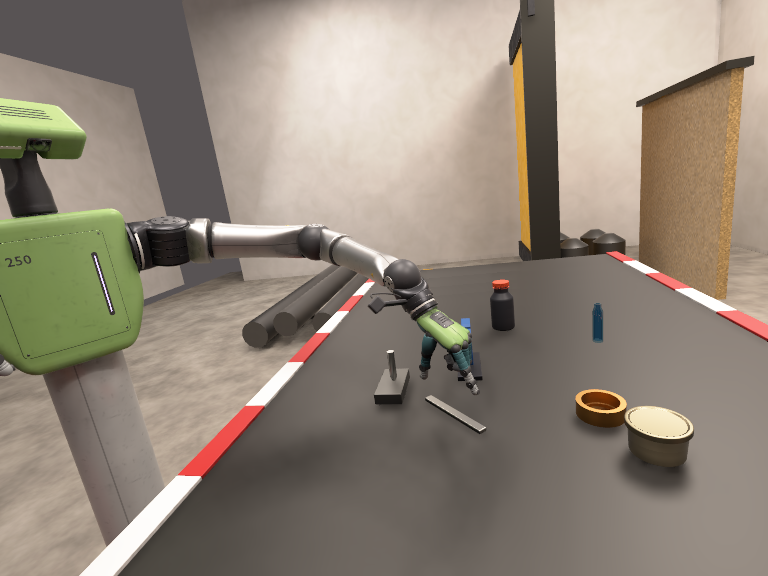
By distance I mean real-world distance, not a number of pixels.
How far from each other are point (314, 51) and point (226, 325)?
14.378 feet

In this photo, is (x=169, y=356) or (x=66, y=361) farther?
(x=169, y=356)

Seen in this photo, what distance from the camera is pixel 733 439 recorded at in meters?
0.610

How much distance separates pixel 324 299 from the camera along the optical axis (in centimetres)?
436.9

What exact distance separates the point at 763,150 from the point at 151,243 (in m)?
6.160

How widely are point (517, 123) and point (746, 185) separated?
2817mm

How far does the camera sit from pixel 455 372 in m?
0.943

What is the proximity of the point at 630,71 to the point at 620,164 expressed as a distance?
1.201 m

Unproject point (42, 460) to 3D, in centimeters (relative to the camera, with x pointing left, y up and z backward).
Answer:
(204.5, -103.3, -236.9)

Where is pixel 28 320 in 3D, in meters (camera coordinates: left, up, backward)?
(0.667, -0.061, -0.742)

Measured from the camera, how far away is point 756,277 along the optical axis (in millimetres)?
3831

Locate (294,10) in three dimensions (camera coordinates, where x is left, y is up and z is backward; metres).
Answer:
(1.352, 4.192, -5.975)

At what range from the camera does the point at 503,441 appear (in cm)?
67.7

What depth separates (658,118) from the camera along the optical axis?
399.2 centimetres

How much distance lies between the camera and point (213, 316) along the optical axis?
202.06 inches

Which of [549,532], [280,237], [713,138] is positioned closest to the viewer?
[549,532]

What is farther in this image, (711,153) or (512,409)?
(711,153)

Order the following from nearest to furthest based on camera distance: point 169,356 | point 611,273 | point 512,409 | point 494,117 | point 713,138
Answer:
point 512,409
point 611,273
point 713,138
point 169,356
point 494,117

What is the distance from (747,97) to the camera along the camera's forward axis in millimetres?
4648

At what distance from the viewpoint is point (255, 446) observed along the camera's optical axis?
0.759m

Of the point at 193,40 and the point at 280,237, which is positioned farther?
the point at 193,40

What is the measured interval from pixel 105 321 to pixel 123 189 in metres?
7.171

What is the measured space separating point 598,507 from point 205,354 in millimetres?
3835
